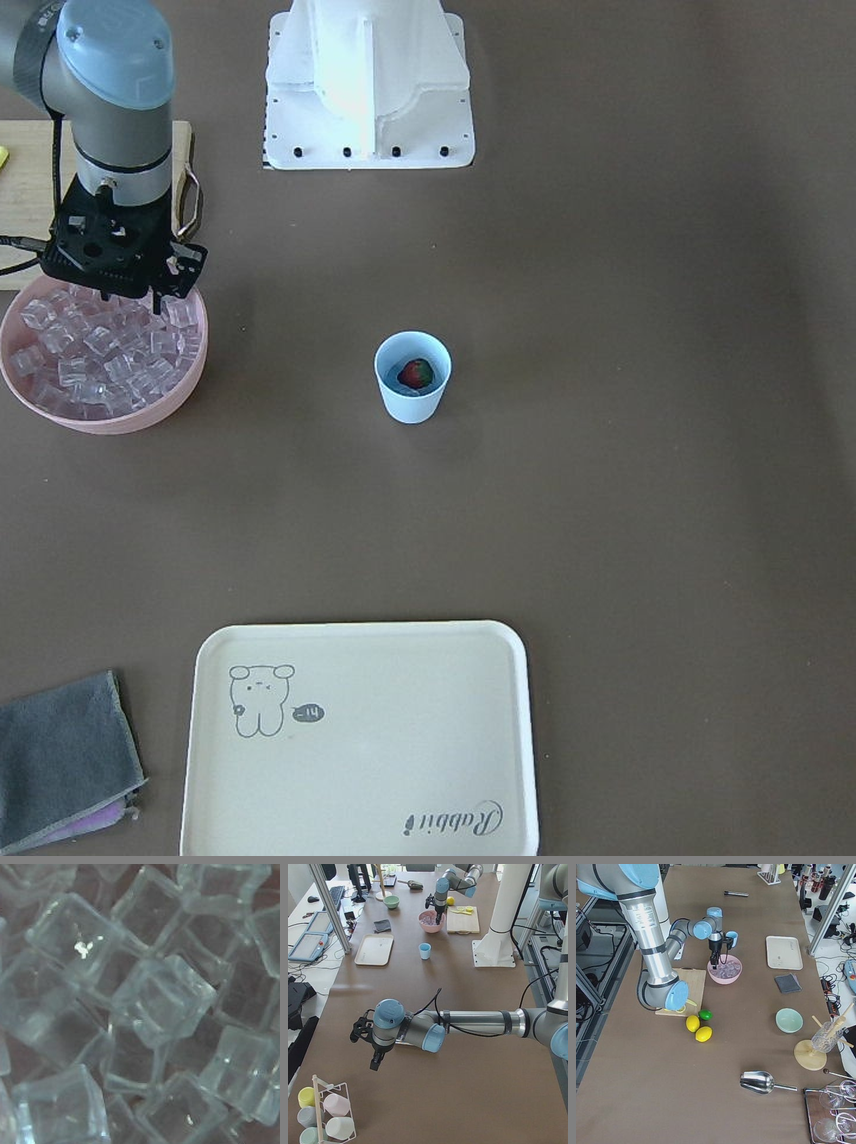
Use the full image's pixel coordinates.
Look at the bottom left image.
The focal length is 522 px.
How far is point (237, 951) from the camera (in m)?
0.181
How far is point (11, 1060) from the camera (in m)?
0.168
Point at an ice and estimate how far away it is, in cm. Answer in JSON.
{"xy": [164, 997], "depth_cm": 17.0}
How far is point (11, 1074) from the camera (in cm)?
16.8
